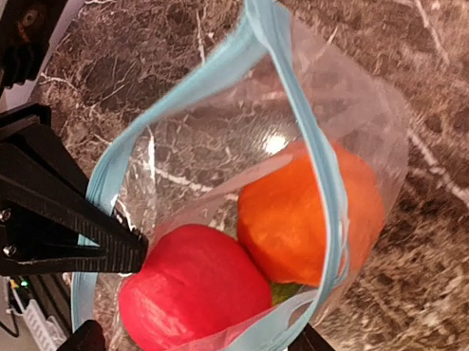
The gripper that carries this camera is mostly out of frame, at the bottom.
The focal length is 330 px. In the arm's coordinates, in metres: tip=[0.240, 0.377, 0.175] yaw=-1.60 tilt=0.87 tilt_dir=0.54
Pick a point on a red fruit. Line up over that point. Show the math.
Red fruit: at (198, 285)
Where the gripper would land: (265, 311)
Error right in the image ≈ -0.022 m
Error up in the image ≈ 0.014 m
Image right, in the arm's axes = (cos(yaw), sin(yaw)) = (cos(-1.60), sin(-1.60)) = (-0.029, -1.000)
Image up, in the arm's axes = (-sin(yaw), cos(yaw)) = (1.000, -0.029)
Move = error right * image right + error up * image up = -0.022 * (-0.029, -1.000) + 0.014 * (1.000, -0.029) = (0.015, 0.022) m
New position = tip + move = (0.240, 0.377) + (0.015, 0.022) = (0.255, 0.399) m
Distance to move = sqrt(0.015^2 + 0.022^2) = 0.027 m
Lined up before the move (within 0.02 m)? 0.027 >= 0.02, so no
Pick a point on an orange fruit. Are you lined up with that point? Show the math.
Orange fruit: at (281, 218)
Where the gripper would land: (265, 311)
Error right in the image ≈ 0.010 m
Error up in the image ≈ 0.043 m
Image right, in the arm's axes = (cos(yaw), sin(yaw)) = (cos(-1.60), sin(-1.60)) = (-0.029, -1.000)
Image up, in the arm's axes = (-sin(yaw), cos(yaw)) = (1.000, -0.029)
Move = error right * image right + error up * image up = 0.010 * (-0.029, -1.000) + 0.043 * (1.000, -0.029) = (0.043, -0.011) m
New position = tip + move = (0.240, 0.377) + (0.043, -0.011) = (0.283, 0.366) m
Distance to move = sqrt(0.043^2 + (-0.011)^2) = 0.044 m
Lined up (within 0.02 m)? 0.044 >= 0.02, so no
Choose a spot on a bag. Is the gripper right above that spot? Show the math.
Bag: at (233, 155)
Where the gripper would land: (265, 311)
Error right in the image ≈ -0.066 m
Error up in the image ≈ 0.116 m
Image right, in the arm's axes = (cos(yaw), sin(yaw)) = (cos(-1.60), sin(-1.60)) = (-0.029, -1.000)
Image up, in the arm's axes = (-sin(yaw), cos(yaw)) = (1.000, -0.029)
Move = error right * image right + error up * image up = -0.066 * (-0.029, -1.000) + 0.116 * (1.000, -0.029) = (0.118, 0.063) m
New position = tip + move = (0.240, 0.377) + (0.118, 0.063) = (0.358, 0.440) m
Distance to move = sqrt(0.118^2 + 0.063^2) = 0.134 m
Lined up (within 0.02 m)? 0.134 >= 0.02, so no
